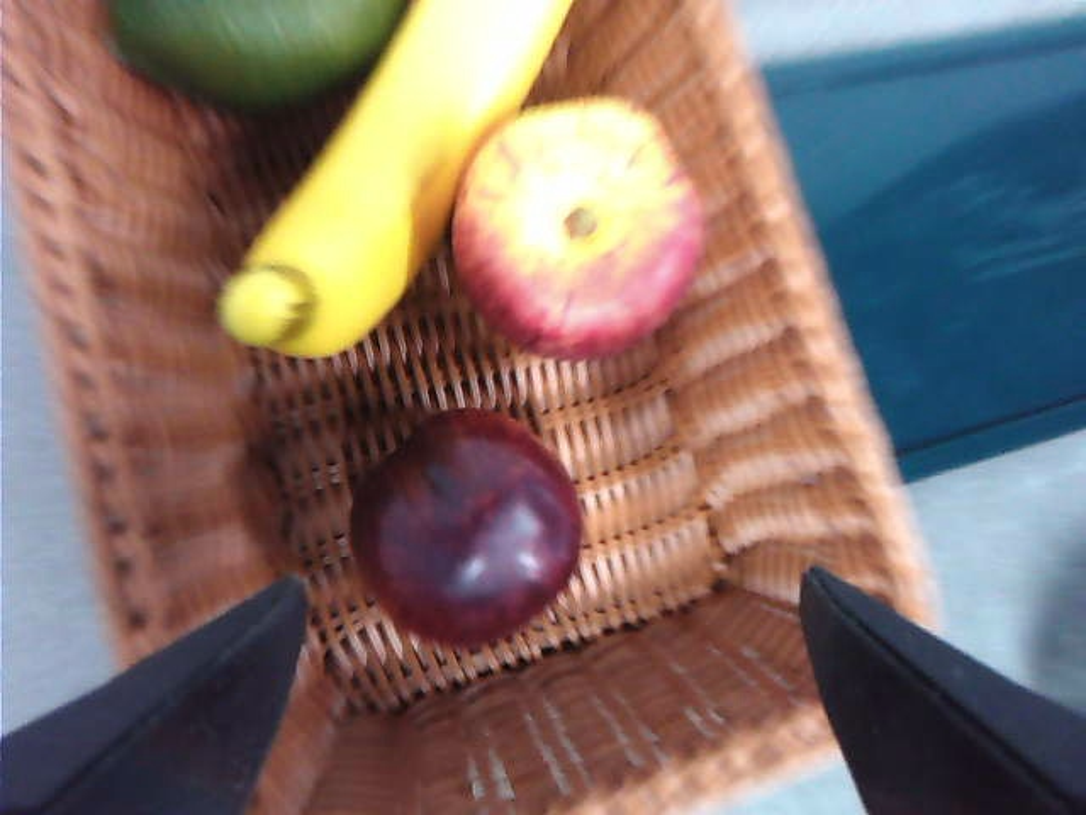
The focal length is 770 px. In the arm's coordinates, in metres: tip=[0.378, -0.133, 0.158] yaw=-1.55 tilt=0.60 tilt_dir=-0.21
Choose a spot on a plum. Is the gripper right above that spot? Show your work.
Plum: at (467, 528)
Where the gripper would land: (520, 592)
Offset right in the image ≈ -0.013 m
Offset up in the image ≈ 0.014 m
Image right, in the arm's axes = (cos(yaw), sin(yaw)) = (cos(-1.55), sin(-1.55)) = (0.021, -1.000)
Image up, in the arm's axes = (-sin(yaw), cos(yaw)) = (1.000, 0.021)
Move = offset right * image right + offset up * image up = -0.013 * (0.021, -1.000) + 0.014 * (1.000, 0.021) = (0.014, 0.013) m
New position = tip + move = (0.378, -0.133) + (0.014, 0.013) = (0.392, -0.120) m
Distance to move = sqrt(0.014^2 + 0.013^2) = 0.019 m
Lined up (within 0.02 m)? 0.019 < 0.02, so yes
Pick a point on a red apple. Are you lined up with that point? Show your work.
Red apple: at (577, 226)
Where the gripper would land: (520, 592)
Offset right in the image ≈ 0.014 m
Offset up in the image ≈ 0.090 m
Image right, in the arm's axes = (cos(yaw), sin(yaw)) = (cos(-1.55), sin(-1.55)) = (0.021, -1.000)
Image up, in the arm's axes = (-sin(yaw), cos(yaw)) = (1.000, 0.021)
Move = offset right * image right + offset up * image up = 0.014 * (0.021, -1.000) + 0.090 * (1.000, 0.021) = (0.090, -0.012) m
New position = tip + move = (0.378, -0.133) + (0.090, -0.012) = (0.468, -0.145) m
Distance to move = sqrt(0.090^2 + (-0.012)^2) = 0.091 m
Lined up (within 0.02 m)? 0.091 >= 0.02, so no
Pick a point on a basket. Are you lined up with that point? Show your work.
Basket: at (155, 340)
Where the gripper would land: (520, 592)
Offset right in the image ≈ -0.093 m
Offset up in the image ≈ 0.064 m
Image right, in the arm's axes = (cos(yaw), sin(yaw)) = (cos(-1.55), sin(-1.55)) = (0.021, -1.000)
Image up, in the arm's axes = (-sin(yaw), cos(yaw)) = (1.000, 0.021)
Move = offset right * image right + offset up * image up = -0.093 * (0.021, -1.000) + 0.064 * (1.000, 0.021) = (0.062, 0.094) m
New position = tip + move = (0.378, -0.133) + (0.062, 0.094) = (0.440, -0.039) m
Distance to move = sqrt(0.062^2 + 0.094^2) = 0.113 m
Lined up (within 0.02 m)? 0.113 >= 0.02, so no
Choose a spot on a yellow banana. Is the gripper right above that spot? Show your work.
Yellow banana: at (392, 170)
Where the gripper would land: (520, 592)
Offset right in the image ≈ -0.034 m
Offset up in the image ≈ 0.110 m
Image right, in the arm's axes = (cos(yaw), sin(yaw)) = (cos(-1.55), sin(-1.55)) = (0.021, -1.000)
Image up, in the arm's axes = (-sin(yaw), cos(yaw)) = (1.000, 0.021)
Move = offset right * image right + offset up * image up = -0.034 * (0.021, -1.000) + 0.110 * (1.000, 0.021) = (0.109, 0.036) m
New position = tip + move = (0.378, -0.133) + (0.109, 0.036) = (0.487, -0.097) m
Distance to move = sqrt(0.109^2 + 0.036^2) = 0.115 m
Lined up (within 0.02 m)? 0.115 >= 0.02, so no
